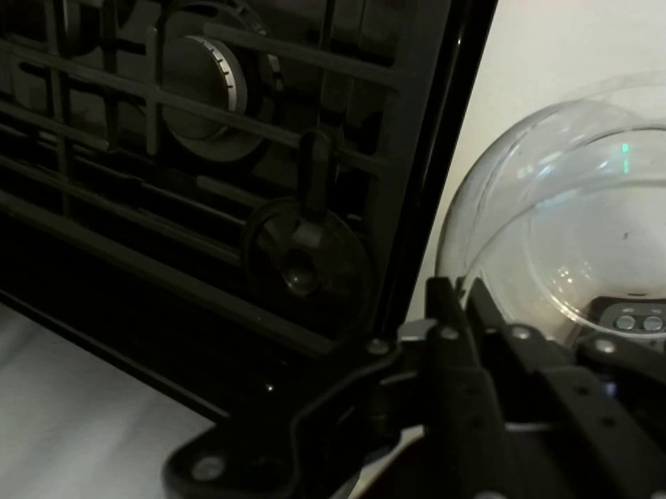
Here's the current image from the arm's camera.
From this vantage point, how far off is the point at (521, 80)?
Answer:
0.285m
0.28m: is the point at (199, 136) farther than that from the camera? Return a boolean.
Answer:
true
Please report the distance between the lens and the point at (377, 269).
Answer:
0.331m
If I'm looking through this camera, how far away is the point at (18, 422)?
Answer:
0.581m
